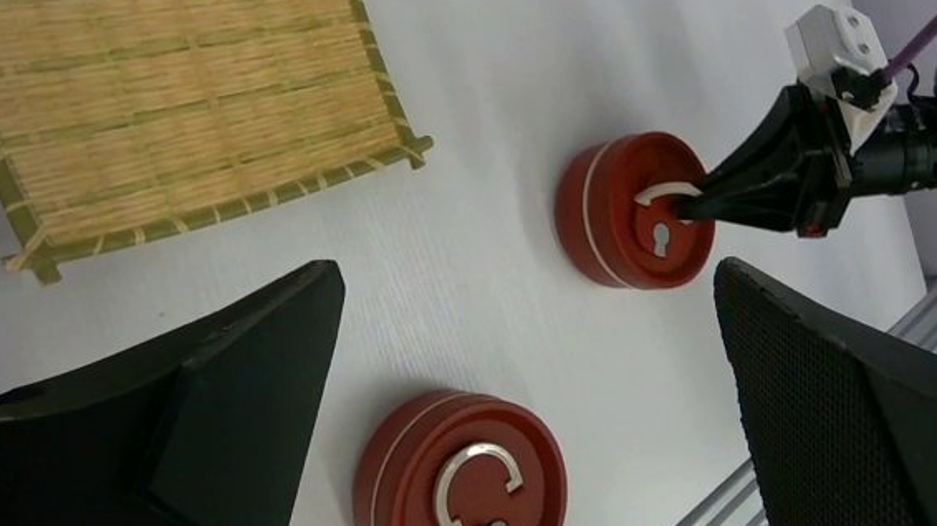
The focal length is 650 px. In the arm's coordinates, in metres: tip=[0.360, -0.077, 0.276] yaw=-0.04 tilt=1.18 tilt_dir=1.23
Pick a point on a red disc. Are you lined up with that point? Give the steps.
Red disc: at (461, 498)
Where the gripper would land if it went straight down: (260, 307)
Error right in the picture ≈ 0.100 m
Error up in the picture ≈ -0.103 m
Picture right, in the arm's axes = (cos(yaw), sin(yaw)) = (cos(-0.04), sin(-0.04)) = (0.999, -0.040)
Picture up, in the arm's axes = (-sin(yaw), cos(yaw)) = (0.040, 0.999)
Move = error right × picture right + error up × picture up = 0.100 × (0.999, -0.040) + (-0.103) × (0.040, 0.999) = (0.096, -0.107) m
New position = tip + move = (0.360, -0.077) + (0.096, -0.107) = (0.456, -0.184) m
Distance to move = √(0.096² + (-0.107)²) = 0.144 m
Lined up (within 0.02 m)? 0.144 ≥ 0.02, so no
